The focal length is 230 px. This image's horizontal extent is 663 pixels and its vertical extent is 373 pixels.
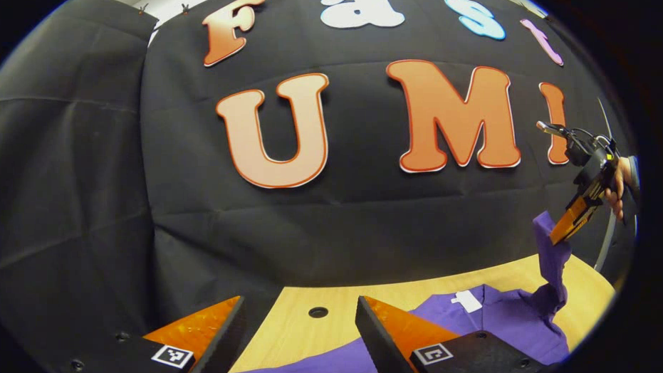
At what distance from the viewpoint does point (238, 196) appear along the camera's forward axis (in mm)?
640

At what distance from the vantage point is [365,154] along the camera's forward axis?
0.568m

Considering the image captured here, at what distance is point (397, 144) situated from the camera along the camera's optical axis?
0.553 m

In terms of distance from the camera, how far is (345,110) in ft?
1.785

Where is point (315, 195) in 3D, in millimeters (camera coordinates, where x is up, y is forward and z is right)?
(-27, 612, -44)

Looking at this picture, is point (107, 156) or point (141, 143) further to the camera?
point (141, 143)

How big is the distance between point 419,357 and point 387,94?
0.581 metres

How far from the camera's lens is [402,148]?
55.4cm

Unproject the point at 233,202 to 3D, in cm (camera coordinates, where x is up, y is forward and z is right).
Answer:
(-5.3, 64.6, -29.6)

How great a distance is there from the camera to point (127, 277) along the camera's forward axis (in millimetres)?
442

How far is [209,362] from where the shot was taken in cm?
5.7

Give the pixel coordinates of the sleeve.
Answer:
(554, 260)

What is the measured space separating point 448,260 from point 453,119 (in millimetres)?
477

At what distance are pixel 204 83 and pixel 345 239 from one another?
71.7cm

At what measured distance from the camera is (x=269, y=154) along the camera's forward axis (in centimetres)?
60.4

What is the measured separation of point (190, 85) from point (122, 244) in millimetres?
640
